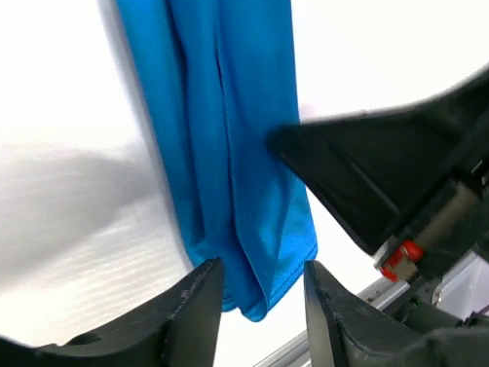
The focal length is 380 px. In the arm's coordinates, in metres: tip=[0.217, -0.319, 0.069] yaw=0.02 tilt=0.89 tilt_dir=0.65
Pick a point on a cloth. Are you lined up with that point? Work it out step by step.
Cloth: pixel (212, 47)
Going straight down, the gripper lands at: (184, 226)
Offset right in the image ≈ 0.015 m
Offset up in the image ≈ 0.080 m
Image right, in the arm's axes = (cos(yaw), sin(yaw)) = (cos(0.02), sin(0.02)) = (1.000, 0.020)
Image up, in the arm's axes = (-sin(yaw), cos(yaw)) = (-0.020, 1.000)
Move = offset right × image right + offset up × image up = 0.015 × (1.000, 0.020) + 0.080 × (-0.020, 1.000) = (0.013, 0.080) m
Goal = tip + move = (0.217, -0.319) + (0.013, 0.080) = (0.230, -0.239) m
Distance to move = √(0.013² + 0.080²) = 0.081 m
Lined up (within 0.02 m)? 0.081 ≥ 0.02, so no
